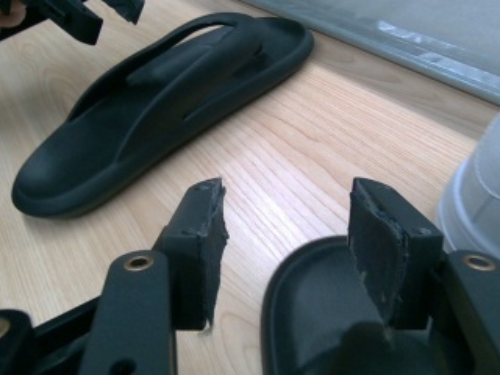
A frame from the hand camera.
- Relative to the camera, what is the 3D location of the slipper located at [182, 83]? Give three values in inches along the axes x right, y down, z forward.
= (-2.2, -2.9, 9.6)
